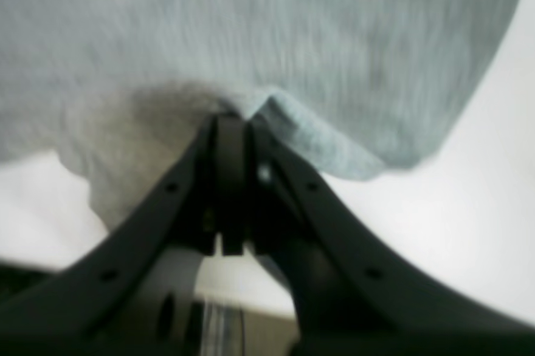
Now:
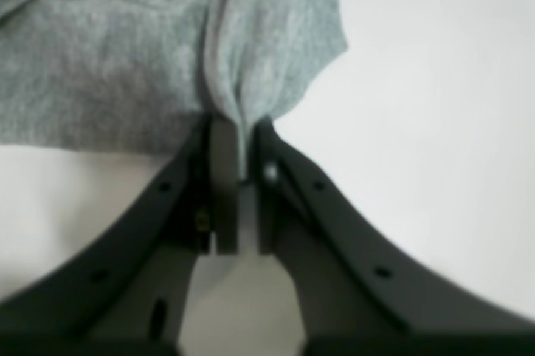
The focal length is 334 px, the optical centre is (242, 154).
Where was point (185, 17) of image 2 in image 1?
out of view
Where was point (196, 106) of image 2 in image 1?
out of view
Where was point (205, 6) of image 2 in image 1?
out of view
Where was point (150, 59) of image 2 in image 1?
out of view
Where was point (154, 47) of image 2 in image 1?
out of view
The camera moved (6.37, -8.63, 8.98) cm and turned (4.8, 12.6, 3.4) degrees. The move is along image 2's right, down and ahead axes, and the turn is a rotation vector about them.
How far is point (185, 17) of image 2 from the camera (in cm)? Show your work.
Match in image 1: out of view, so can't triangulate
Estimated depth ≈ 10.9 cm
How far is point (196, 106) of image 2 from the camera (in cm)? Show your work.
Match in image 1: out of view, so can't triangulate
Estimated depth ≈ 11.0 cm
